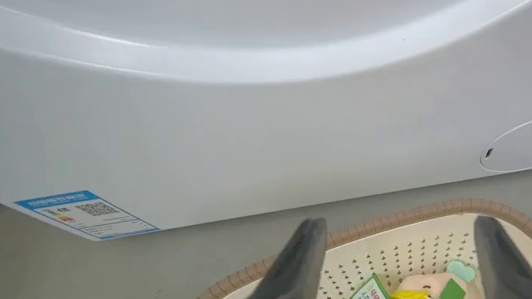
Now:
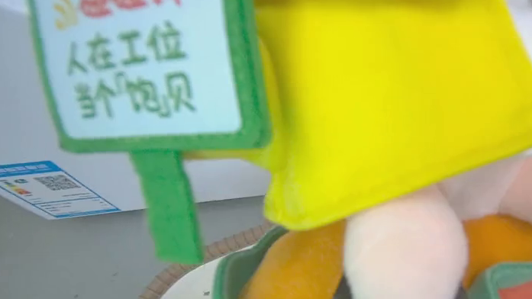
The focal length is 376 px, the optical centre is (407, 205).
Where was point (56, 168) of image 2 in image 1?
[93, 196]
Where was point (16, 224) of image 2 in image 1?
[67, 245]
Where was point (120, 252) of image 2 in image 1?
[162, 269]
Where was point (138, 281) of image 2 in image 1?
[180, 298]
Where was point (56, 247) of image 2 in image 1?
[104, 267]
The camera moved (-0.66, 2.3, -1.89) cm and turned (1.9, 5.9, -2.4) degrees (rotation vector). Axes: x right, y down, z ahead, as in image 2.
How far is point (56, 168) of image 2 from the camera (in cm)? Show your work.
Match in image 1: (93, 196)
Lens distortion: too large to triangulate
Estimated depth ~ 31.8 cm
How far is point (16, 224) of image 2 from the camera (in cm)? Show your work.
Match in image 1: (67, 245)
Lens distortion: too large to triangulate
Estimated depth ~ 42.1 cm
